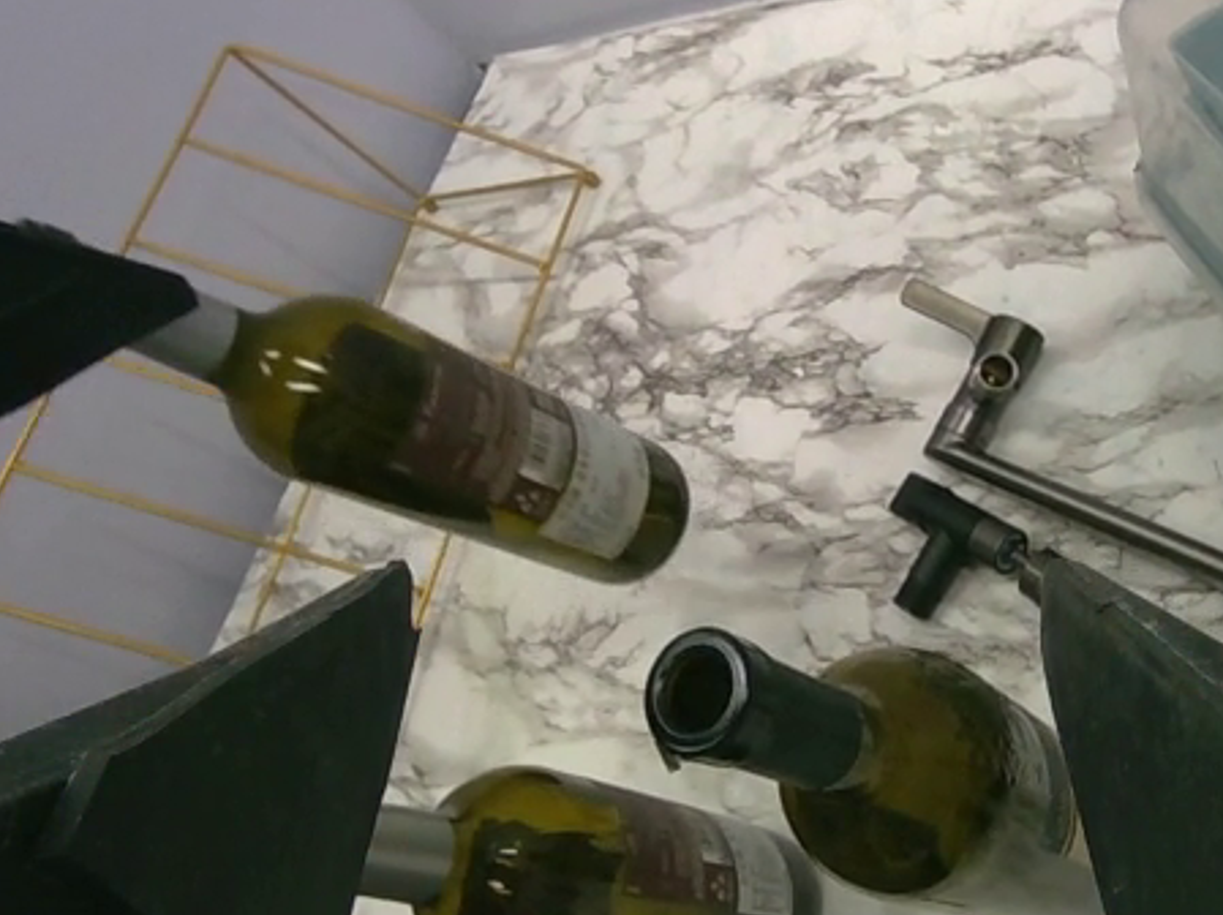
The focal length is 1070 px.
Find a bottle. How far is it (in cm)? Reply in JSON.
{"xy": [350, 398], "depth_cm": 38.6}
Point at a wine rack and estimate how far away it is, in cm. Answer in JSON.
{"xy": [287, 83], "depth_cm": 89.0}
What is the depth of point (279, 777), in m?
0.11
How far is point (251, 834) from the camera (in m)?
0.10
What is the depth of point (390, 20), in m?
0.97
